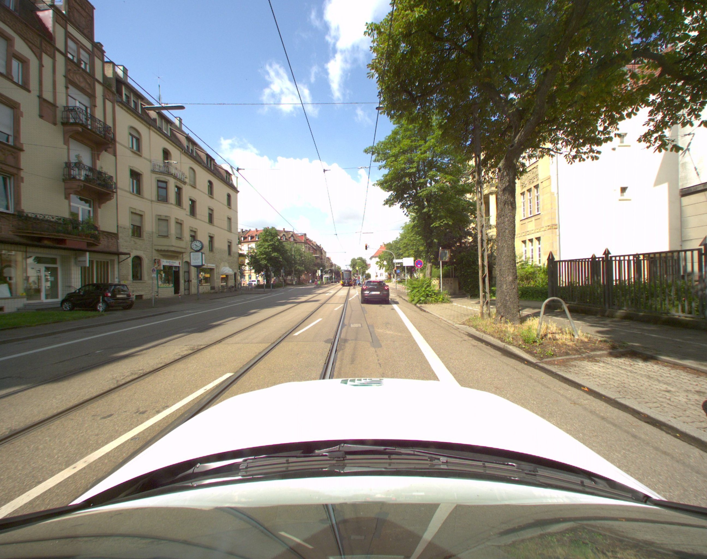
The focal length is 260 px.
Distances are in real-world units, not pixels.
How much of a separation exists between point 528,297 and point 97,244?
1138 inches

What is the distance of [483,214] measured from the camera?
346 inches

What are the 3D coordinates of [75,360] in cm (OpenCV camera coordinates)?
(-585, 169, 547)

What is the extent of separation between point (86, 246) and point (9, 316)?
22.5 feet

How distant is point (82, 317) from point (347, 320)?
11974mm

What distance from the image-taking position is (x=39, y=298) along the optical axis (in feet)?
54.7

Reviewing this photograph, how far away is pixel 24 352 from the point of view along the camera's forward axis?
21.0 feet

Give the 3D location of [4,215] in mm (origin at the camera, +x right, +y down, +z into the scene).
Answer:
(-17846, -3094, 13344)

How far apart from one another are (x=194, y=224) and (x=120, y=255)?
35.5 feet

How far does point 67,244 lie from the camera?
612 inches

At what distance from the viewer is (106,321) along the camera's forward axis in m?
11.5

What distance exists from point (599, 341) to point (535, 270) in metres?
16.2

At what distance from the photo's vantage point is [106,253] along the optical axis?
59.5 ft

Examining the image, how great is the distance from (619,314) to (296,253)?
250 ft

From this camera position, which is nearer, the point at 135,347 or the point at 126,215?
the point at 135,347

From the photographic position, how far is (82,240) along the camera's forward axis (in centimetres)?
1634

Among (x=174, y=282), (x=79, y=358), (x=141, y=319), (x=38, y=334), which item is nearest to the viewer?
(x=79, y=358)

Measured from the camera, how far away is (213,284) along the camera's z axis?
3366 cm

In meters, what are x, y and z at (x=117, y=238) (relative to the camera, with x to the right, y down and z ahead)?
(-18.07, -2.91, 19.84)

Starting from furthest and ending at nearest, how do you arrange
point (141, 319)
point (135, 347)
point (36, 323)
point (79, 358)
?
point (141, 319) > point (36, 323) > point (135, 347) > point (79, 358)

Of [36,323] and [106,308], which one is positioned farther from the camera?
[106,308]

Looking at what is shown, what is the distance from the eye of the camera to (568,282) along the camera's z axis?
10.5 metres

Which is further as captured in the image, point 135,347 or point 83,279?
point 83,279
